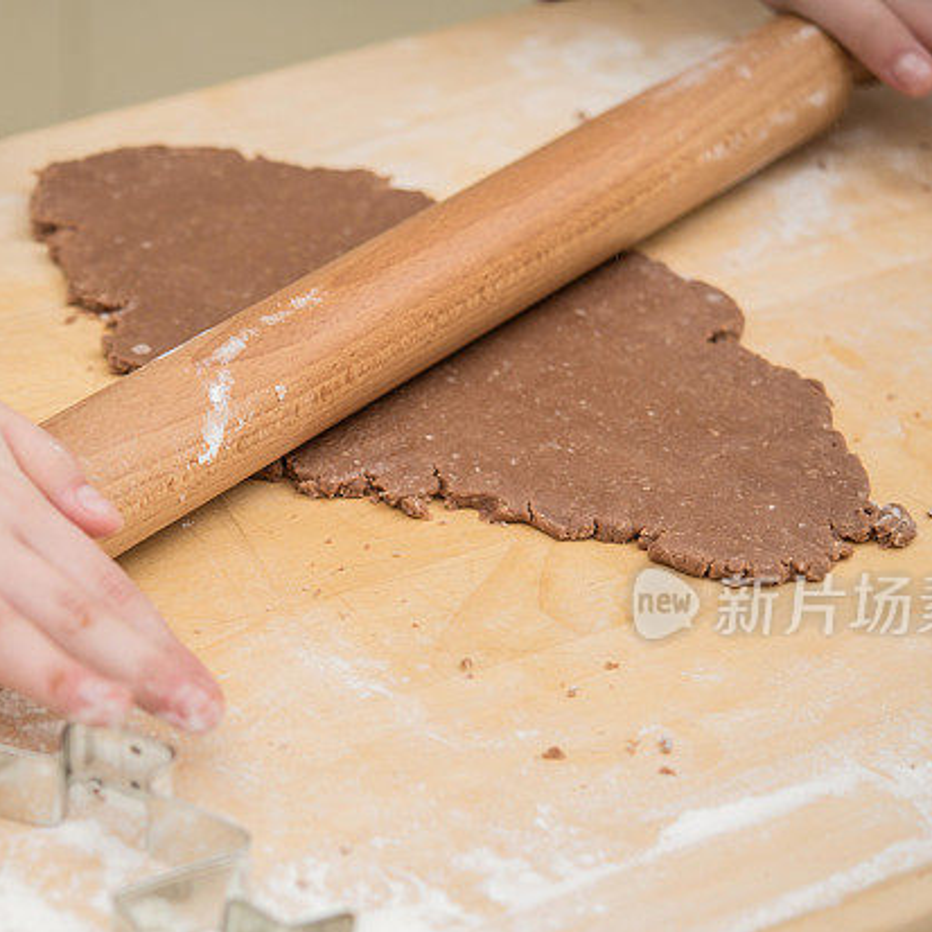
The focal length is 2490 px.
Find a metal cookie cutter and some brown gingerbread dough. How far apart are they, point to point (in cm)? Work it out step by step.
Metal cookie cutter: at (136, 906), depth ≈ 55.7 cm
Brown gingerbread dough: at (497, 405), depth ≈ 71.0 cm
Offset in the image plane ≈ 15.8 cm
Depth offset = 71.0 - 55.7 = 15.3 cm
Straight-line distance = sqrt(offset in the image plane^2 + depth offset^2) = sqrt(15.8^2 + 15.3^2) = 22.0 cm
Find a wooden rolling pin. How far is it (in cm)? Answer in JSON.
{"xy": [445, 276], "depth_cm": 70.0}
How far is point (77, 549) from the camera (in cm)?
60.1
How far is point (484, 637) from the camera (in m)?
0.64
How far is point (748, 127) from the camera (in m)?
0.79
